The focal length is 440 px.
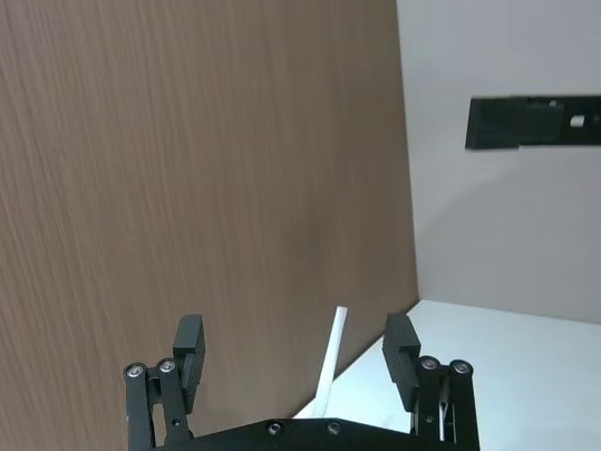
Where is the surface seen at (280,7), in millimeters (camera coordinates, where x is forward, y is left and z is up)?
(472, 22, 232)

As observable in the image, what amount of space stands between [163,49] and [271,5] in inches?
6.13

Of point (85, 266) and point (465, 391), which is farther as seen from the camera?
point (85, 266)

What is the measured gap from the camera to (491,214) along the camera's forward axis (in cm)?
69.3

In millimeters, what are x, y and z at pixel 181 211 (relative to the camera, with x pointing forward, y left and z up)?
(380, 105, 12)

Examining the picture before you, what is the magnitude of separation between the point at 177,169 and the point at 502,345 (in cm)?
51.3

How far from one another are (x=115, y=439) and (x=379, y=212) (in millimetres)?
466

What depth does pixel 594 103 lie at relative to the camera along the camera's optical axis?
0.163m

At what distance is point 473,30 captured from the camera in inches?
25.03

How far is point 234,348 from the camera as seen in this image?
1.437ft

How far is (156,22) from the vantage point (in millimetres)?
353

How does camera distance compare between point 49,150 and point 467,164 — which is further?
point 467,164

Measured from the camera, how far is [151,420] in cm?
14.2

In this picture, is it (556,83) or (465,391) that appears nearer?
(465,391)

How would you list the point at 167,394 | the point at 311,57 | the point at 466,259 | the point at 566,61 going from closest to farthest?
the point at 167,394 → the point at 311,57 → the point at 566,61 → the point at 466,259

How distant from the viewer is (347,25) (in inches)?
22.65

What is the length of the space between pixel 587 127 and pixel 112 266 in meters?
0.307

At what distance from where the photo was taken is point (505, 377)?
0.551 meters

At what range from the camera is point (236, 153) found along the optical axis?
43.0cm

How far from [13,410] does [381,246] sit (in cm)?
51.8

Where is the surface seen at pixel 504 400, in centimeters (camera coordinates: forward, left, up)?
(50.7, -23.4, -20.1)

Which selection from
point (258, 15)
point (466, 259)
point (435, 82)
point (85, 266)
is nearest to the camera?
point (85, 266)

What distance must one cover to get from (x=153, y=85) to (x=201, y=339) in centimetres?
25.6
